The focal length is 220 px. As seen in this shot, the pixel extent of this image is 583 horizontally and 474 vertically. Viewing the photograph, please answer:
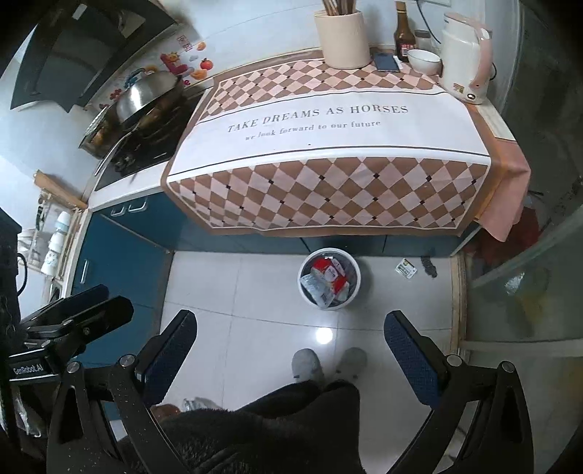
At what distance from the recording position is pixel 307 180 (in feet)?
1.63

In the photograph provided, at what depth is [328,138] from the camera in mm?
438

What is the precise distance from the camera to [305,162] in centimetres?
44.7

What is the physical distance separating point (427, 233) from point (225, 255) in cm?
111.9

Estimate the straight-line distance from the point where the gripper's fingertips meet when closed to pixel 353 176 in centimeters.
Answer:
40.3

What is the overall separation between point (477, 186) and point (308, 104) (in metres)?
0.47

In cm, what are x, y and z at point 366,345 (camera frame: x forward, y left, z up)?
(96.1, -35.4, -46.8)

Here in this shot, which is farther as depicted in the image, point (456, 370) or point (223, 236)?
point (223, 236)

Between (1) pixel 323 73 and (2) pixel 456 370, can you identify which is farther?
(1) pixel 323 73

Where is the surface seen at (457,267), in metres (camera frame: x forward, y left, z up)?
(0.924, -0.848, -0.105)

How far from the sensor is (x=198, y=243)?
1187mm

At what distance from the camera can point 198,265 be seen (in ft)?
4.54

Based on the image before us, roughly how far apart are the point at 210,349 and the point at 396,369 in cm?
102.5

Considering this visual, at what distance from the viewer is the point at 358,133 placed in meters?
0.42

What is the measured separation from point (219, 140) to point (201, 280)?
1.01 meters

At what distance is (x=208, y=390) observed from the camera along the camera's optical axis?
1.08m

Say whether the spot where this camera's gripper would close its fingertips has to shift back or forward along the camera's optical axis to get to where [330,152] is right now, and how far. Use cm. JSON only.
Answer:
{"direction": "forward", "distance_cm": 29.5}

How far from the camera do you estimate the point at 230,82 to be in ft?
2.31

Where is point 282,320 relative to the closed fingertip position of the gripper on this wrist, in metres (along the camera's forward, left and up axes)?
(0.989, 0.052, -0.342)

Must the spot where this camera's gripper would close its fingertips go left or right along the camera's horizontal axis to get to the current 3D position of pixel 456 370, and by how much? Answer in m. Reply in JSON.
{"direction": "right", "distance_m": 0.064}

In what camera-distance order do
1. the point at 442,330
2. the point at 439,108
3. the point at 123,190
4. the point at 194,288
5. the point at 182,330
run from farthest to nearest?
1. the point at 194,288
2. the point at 442,330
3. the point at 123,190
4. the point at 439,108
5. the point at 182,330

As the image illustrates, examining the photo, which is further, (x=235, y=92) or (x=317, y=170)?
(x=235, y=92)

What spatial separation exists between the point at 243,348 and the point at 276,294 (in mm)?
354

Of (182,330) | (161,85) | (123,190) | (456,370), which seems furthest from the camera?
(123,190)

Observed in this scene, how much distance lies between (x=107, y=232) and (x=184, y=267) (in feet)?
2.00

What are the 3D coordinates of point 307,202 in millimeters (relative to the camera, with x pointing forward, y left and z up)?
(572, -40, 116)

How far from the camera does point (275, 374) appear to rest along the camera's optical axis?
102.6 centimetres
